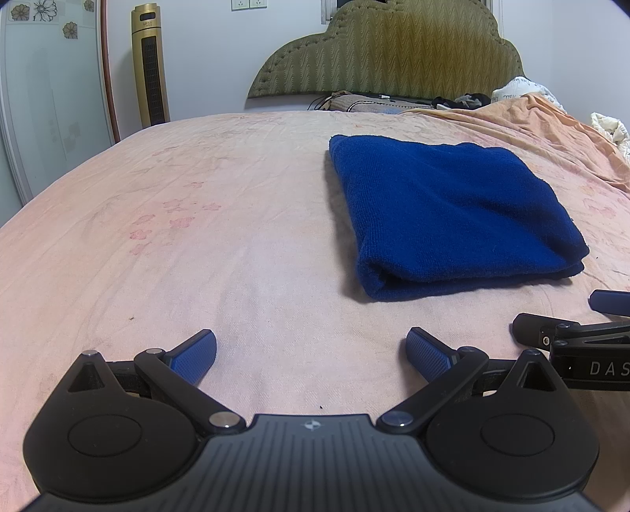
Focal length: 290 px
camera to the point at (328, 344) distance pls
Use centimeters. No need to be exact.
~15 cm
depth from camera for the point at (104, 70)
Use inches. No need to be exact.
~37 in
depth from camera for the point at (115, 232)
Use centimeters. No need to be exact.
~23 cm
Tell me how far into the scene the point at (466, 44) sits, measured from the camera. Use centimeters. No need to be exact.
~120 cm
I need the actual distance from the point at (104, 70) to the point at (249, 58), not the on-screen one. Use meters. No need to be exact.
~0.76 m
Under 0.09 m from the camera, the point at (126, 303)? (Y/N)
N
